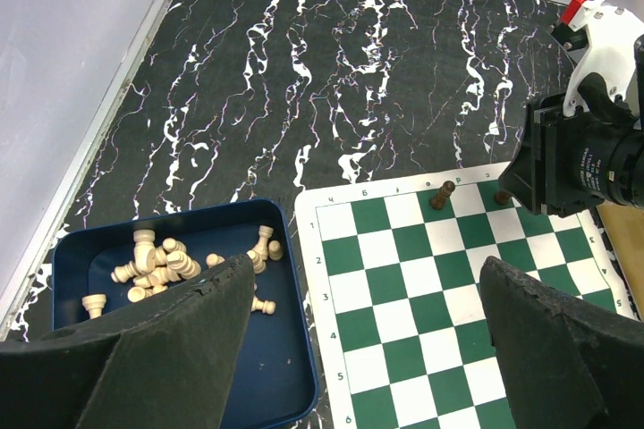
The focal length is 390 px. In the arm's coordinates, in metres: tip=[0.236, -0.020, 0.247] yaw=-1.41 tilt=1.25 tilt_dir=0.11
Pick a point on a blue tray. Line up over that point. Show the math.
Blue tray: pixel (275, 384)
Spot straight below the gripper: (331, 326)
Offset right in the image ≈ -0.048 m
Offset up in the image ≈ -0.051 m
Image right, in the arm's axes = (cos(yaw), sin(yaw)) = (cos(-1.41), sin(-1.41)) = (0.160, -0.987)
Image up, in the arm's axes = (-sin(yaw), cos(yaw)) = (0.987, 0.160)
Move = offset right × image right + offset up × image up = -0.048 × (0.160, -0.987) + (-0.051) × (0.987, 0.160) = (-0.058, 0.039) m
Goal = tip + move = (0.236, -0.020) + (-0.058, 0.039) = (0.178, 0.019) m
Length of the move = √((-0.058)² + 0.039²) = 0.070 m
Lined up before the move (within 0.02 m)? 0.070 ≥ 0.02, so no
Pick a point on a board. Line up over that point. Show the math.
Board: pixel (396, 254)
Spot straight below the gripper: (331, 326)
Offset right in the image ≈ 0.064 m
Offset up in the image ≈ 0.073 m
Image right, in the arm's axes = (cos(yaw), sin(yaw)) = (cos(-1.41), sin(-1.41)) = (0.160, -0.987)
Image up, in the arm's axes = (-sin(yaw), cos(yaw)) = (0.987, 0.160)
Move = offset right × image right + offset up × image up = 0.064 × (0.160, -0.987) + 0.073 × (0.987, 0.160) = (0.082, -0.051) m
Goal = tip + move = (0.236, -0.020) + (0.082, -0.051) = (0.318, -0.071) m
Length of the move = √(0.082² + (-0.051)²) = 0.097 m
Lined up before the move (within 0.02 m)? 0.097 ≥ 0.02, so no
